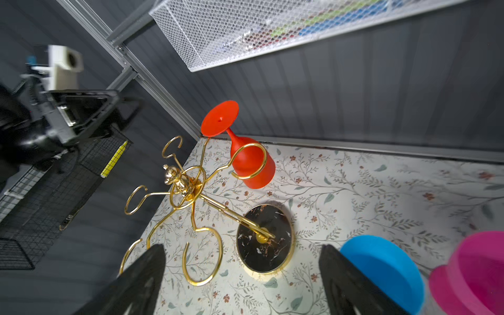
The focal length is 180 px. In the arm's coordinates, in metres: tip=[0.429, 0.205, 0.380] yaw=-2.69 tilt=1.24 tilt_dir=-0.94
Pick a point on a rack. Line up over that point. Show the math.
Rack: pixel (188, 188)
Spot straight below the gripper: (326, 302)
Offset right in the picture ≈ -0.120 m
Offset up in the picture ≈ 0.110 m
Picture right, in the arm's axes = (cos(yaw), sin(yaw)) = (cos(-2.69), sin(-2.69)) = (-0.900, -0.436)
Picture up, in the arm's axes = (-sin(yaw), cos(yaw)) = (0.436, -0.900)
Move = offset right * picture right + offset up * picture up = -0.120 * (-0.900, -0.436) + 0.110 * (0.436, -0.900) = (0.156, -0.047) m
Target = tip + move = (0.429, 0.205) + (0.156, -0.047) = (0.585, 0.158) m
Length of the move = sqrt(0.156^2 + (-0.047)^2) = 0.163 m
Lined up before the move (within 0.02 m)? 0.163 >= 0.02, so no
